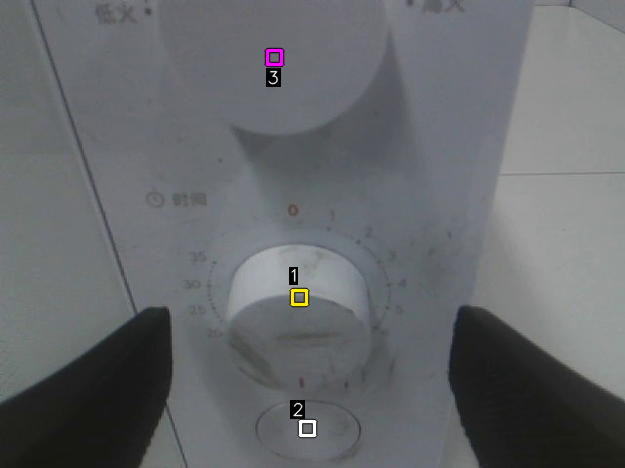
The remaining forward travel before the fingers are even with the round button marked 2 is 30 mm.
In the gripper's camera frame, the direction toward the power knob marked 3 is up.
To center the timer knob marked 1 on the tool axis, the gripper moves 3 mm left and 14 mm up.
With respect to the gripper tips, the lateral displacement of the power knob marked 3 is 7 mm left.
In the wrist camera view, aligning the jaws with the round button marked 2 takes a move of 1 mm left and 57 mm down.
